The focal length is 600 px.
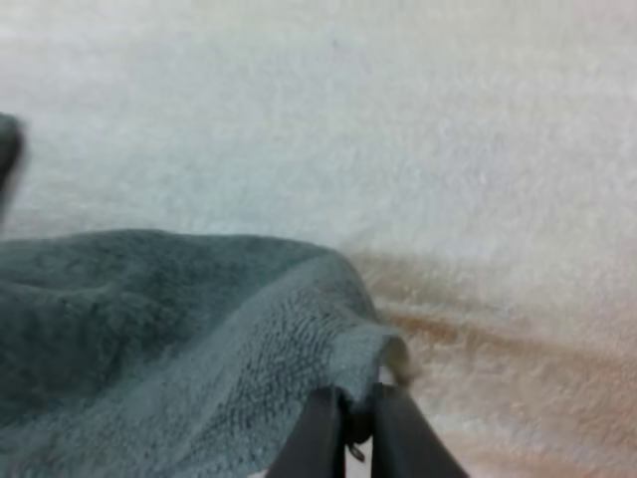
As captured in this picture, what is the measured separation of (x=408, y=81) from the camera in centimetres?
44.4

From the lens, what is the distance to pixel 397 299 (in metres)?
0.406

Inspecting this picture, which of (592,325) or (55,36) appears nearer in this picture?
(592,325)

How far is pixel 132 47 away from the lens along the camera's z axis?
1.665 ft

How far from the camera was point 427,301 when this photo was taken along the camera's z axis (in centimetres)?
40.1

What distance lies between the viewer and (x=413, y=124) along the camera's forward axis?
43.6cm

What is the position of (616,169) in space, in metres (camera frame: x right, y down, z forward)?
(0.190, -0.052, 0.400)

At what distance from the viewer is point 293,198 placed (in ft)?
1.453

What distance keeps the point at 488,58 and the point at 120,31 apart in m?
0.302

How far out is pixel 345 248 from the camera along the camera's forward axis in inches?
16.65

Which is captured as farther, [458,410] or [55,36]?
[55,36]

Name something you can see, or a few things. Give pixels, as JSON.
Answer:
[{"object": "towel", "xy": [168, 328]}]

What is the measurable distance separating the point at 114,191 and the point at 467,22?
296 millimetres

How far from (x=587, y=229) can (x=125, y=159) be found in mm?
345

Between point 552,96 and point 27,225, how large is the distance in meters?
0.411

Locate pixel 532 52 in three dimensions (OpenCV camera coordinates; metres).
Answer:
(0.145, -0.137, 0.428)

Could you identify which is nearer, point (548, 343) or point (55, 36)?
point (548, 343)

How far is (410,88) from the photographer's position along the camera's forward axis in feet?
1.451
